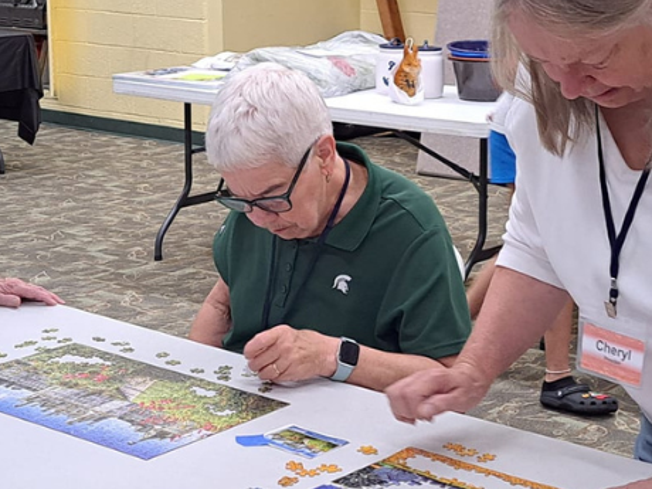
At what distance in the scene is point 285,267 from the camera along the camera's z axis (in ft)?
7.33

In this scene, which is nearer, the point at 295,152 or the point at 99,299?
the point at 295,152

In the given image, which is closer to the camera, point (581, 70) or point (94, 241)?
point (581, 70)

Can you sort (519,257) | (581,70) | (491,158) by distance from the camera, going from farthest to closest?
(491,158), (519,257), (581,70)

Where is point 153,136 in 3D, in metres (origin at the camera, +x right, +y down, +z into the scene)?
(-1.09, -0.68, 8.28)

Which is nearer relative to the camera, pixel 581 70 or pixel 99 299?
pixel 581 70

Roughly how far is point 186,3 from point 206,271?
10.1ft

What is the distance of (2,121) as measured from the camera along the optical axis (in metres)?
8.83

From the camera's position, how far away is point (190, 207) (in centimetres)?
641

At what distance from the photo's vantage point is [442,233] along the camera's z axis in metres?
2.18

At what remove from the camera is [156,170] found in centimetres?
729

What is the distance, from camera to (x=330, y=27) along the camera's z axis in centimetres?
868

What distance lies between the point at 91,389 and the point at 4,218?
4375mm

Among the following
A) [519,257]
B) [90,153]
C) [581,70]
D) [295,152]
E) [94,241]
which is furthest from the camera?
[90,153]

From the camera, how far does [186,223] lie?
20.0ft

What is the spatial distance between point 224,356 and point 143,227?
156 inches

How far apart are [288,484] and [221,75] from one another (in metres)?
3.89

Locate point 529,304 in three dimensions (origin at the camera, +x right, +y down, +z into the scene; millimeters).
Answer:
(267, 78, 1754)

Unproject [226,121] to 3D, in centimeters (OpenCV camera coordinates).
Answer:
(-16, -19, 207)

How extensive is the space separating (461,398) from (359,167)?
0.60m

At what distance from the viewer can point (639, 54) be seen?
1.37m

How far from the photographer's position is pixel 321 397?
6.24ft

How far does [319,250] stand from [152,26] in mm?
6146
